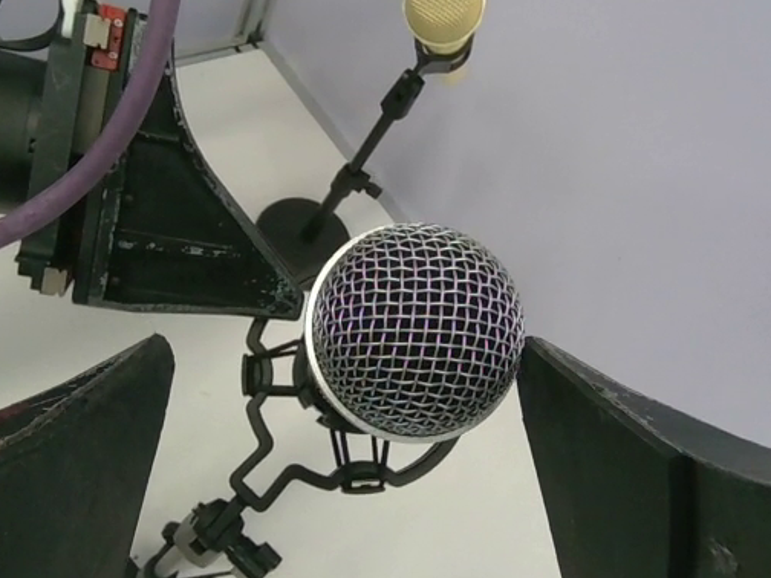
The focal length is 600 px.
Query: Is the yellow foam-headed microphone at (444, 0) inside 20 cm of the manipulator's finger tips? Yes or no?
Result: no
